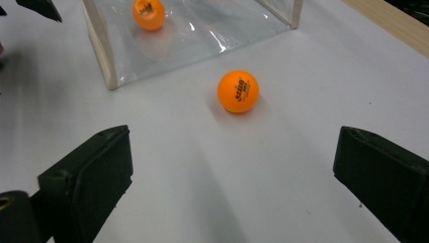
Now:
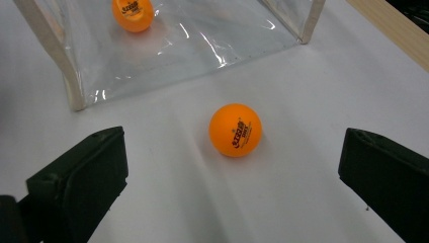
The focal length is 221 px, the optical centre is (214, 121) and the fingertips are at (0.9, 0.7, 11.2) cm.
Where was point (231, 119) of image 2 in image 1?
[234, 79]
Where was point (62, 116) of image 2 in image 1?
[101, 95]
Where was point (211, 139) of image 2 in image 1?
[219, 98]
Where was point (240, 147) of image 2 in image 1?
[242, 100]
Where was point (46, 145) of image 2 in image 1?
[90, 116]
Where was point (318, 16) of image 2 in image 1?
[301, 3]
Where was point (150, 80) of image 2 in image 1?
[167, 64]
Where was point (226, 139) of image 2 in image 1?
[230, 95]
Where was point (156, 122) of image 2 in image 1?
[175, 93]
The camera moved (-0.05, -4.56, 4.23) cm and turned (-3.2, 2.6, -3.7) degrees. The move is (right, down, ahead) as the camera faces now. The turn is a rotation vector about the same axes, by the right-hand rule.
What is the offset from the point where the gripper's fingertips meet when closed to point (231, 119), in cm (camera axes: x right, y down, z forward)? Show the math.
Same point in image 1: (234, 79)
Lens distortion: small
Corrected for the turn = (234, 79) rotated by (3.2, -2.6, 3.7) degrees = (227, 67)
Parallax in y = 67 - 119 = -52 px
Pixels from centre = 67 - 121 = -54 px
Depth = (focal length × move down - pixels from centre × move ahead) / parallax = (221 × (-4.56) - (-54) × 4.23) / (-52) = (-1007.76 - (-228.42)) / (-52) = -779.34 / (-52) = 15.0 cm
Right of the camera = (x - centre x) × depth / focal length = (231 - 214) × 15.0 / 221 = 1.2 cm
Down from the camera = (y - centre y) × depth / focal length = (119 - 121) × 15.0 / 221 = -0.1 cm
From the fingertips = (right, down, depth) - fingertips = (1.2, -0.1, 15.0) - (0.9, 0.7, 11.2) = (0.3, -0.8, 3.8) cm
Is that point where the fingertips would close? no
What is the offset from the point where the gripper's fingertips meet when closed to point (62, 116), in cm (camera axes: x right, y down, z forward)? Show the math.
Same point in image 1: (101, 95)
Lens distortion: small
Corrected for the turn = (101, 95) rotated by (3.2, -2.6, 3.7) degrees = (89, 74)
Parallax in y = 74 - 116 = -42 px
Pixels from centre = 74 - 121 = -47 px
Depth = (focal length × move down - pixels from centre × move ahead) / parallax = (221 × (-4.56) - (-47) × 4.23) / (-42) = (-1007.76 - (-198.81)) / (-42) = -808.95 / (-42) = 19.3 cm
Right of the camera = (x - centre x) × depth / focal length = (62 - 214) × 19.3 / 221 = -13.3 cm
Down from the camera = (y - centre y) × depth / focal length = (116 - 121) × 19.3 / 221 = -0.4 cm
From the fingertips = (right, down, depth) - fingertips = (-13.3, -0.4, 19.3) - (0.9, 0.7, 11.2) = (-14.2, -1.1, 8.1) cm
Is that point where the fingertips would close? no
